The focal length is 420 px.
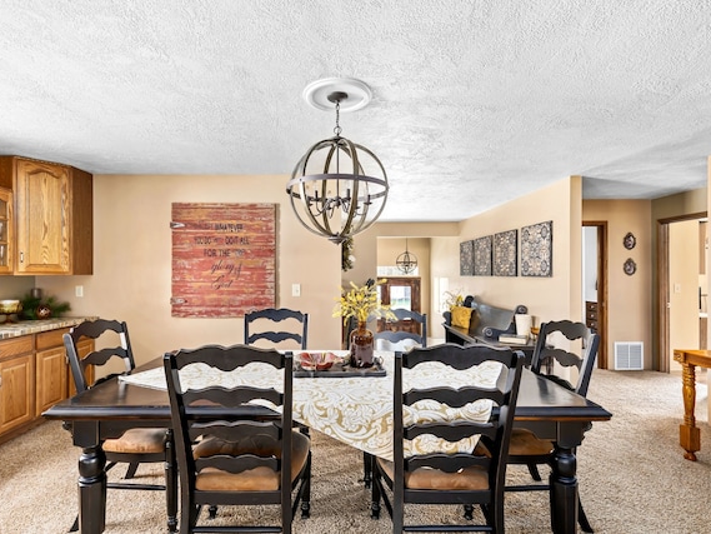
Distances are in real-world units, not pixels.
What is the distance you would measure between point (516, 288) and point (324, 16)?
455 centimetres

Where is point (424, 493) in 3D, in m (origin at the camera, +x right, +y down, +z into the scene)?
(0.27, 0.89, 1.65)

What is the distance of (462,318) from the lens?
6133 millimetres

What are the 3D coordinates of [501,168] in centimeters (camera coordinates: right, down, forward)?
(133, -90, 385)

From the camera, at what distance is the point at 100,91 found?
214 centimetres

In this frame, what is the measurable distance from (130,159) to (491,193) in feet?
12.6

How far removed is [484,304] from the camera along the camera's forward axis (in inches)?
244

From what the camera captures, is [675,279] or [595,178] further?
[675,279]

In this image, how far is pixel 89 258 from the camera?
3.89 m

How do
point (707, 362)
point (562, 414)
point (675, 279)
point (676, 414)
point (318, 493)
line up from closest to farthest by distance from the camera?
1. point (562, 414)
2. point (318, 493)
3. point (707, 362)
4. point (676, 414)
5. point (675, 279)

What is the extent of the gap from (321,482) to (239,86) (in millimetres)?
2316

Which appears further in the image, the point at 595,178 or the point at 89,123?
the point at 595,178

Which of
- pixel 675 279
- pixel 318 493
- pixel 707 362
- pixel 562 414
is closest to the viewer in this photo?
pixel 562 414

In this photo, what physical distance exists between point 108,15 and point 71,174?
2.70 meters

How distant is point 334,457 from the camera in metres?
2.91

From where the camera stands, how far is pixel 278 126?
272cm

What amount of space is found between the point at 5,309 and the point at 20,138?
4.95 feet

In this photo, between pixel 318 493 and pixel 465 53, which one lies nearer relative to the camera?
pixel 465 53

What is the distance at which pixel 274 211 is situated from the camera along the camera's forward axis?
13.1 feet

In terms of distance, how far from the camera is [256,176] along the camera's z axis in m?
4.02

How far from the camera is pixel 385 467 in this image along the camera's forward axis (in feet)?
5.97

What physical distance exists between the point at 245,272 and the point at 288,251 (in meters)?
0.45

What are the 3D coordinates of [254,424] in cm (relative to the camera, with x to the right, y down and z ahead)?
(-39, 60, 158)
